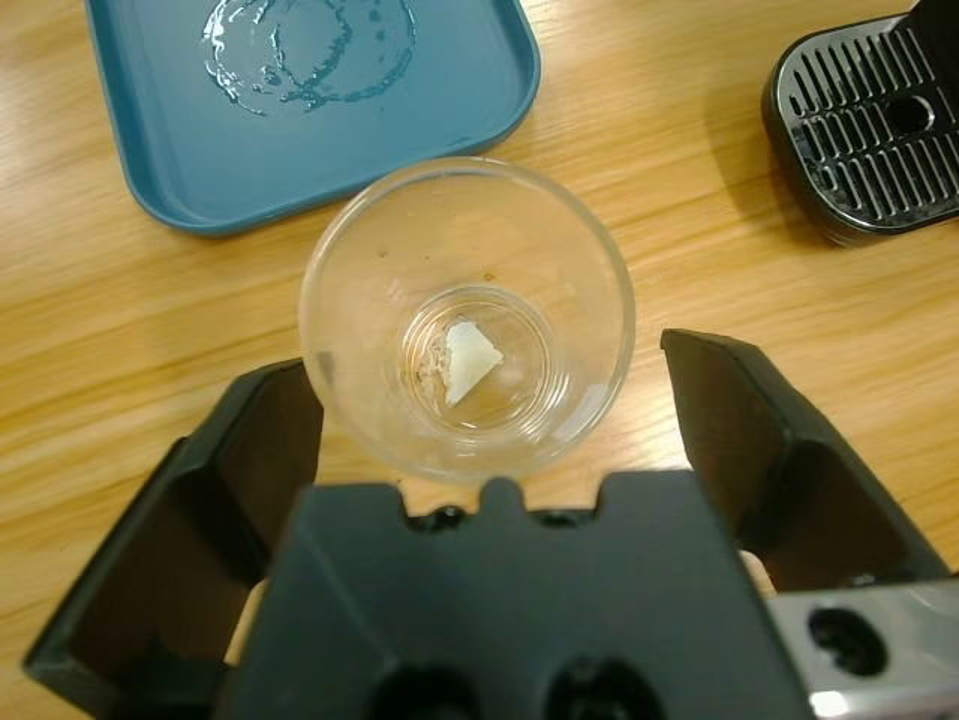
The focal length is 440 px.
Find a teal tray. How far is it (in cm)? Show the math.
Location: (194, 167)
Edges: (111, 117), (523, 117)
Span in pixels = 523 - 111 = 412 px
Actual span ≈ 16.6 cm
Depth = focal length × actual span / span in pixels = 440 × 16.6 / 412 = 17.7 cm
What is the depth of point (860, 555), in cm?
6.4
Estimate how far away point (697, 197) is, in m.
0.18
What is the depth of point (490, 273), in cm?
17.2
